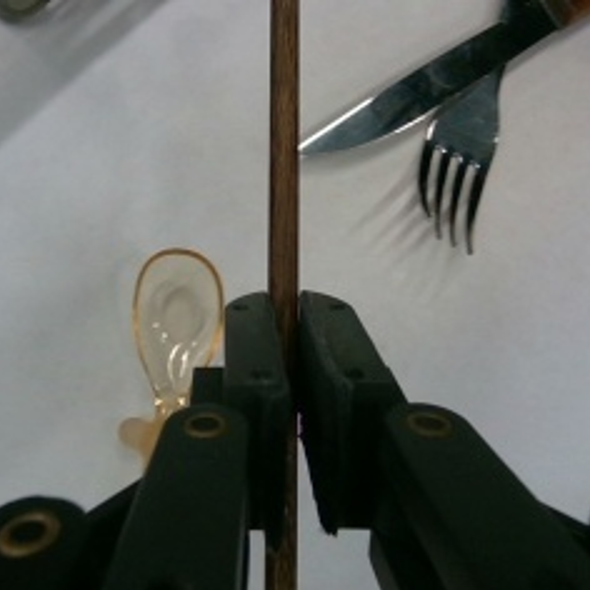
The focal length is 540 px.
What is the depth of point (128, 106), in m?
0.18
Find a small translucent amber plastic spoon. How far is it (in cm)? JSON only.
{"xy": [178, 306], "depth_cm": 17.1}
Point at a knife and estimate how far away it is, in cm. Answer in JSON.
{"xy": [393, 111], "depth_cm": 17.8}
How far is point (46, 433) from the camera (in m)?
0.16
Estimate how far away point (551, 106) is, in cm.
19.1
